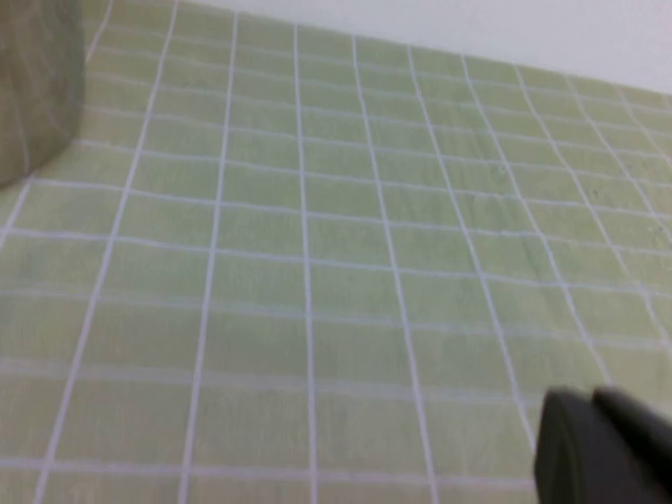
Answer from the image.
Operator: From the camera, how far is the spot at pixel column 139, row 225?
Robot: 330 millimetres
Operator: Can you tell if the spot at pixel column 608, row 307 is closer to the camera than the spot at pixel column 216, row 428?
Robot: no
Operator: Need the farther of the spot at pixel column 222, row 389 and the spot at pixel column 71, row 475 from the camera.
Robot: the spot at pixel column 222, row 389
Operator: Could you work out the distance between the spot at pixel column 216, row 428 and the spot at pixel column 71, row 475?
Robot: 55 millimetres
